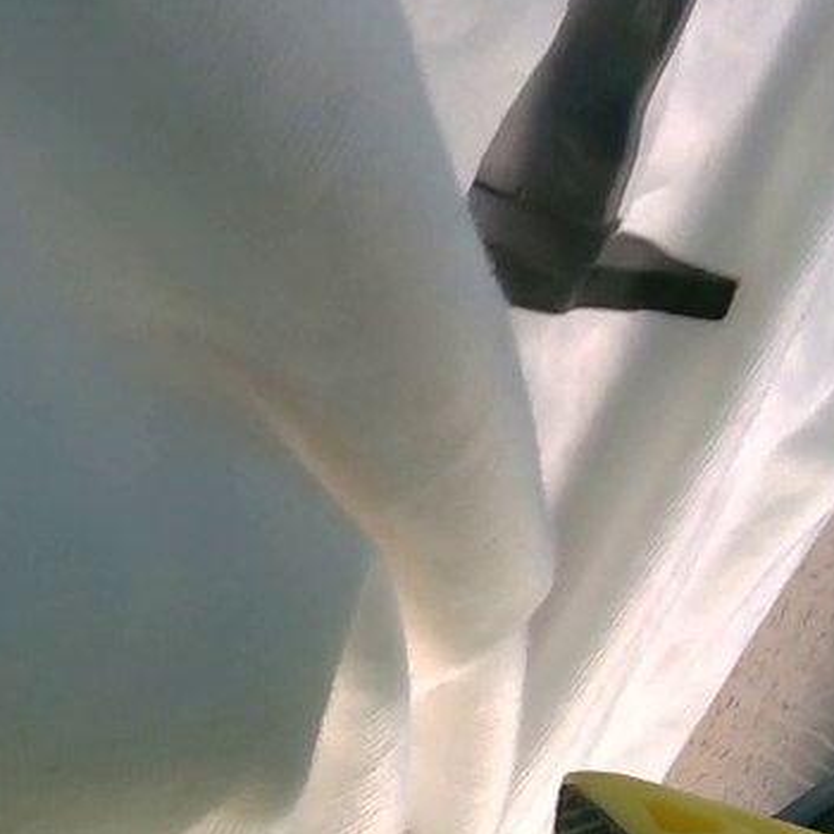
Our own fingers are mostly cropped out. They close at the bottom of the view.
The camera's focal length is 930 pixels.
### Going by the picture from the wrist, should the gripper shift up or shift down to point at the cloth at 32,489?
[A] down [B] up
B

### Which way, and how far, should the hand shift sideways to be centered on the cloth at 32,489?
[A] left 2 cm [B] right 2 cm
A

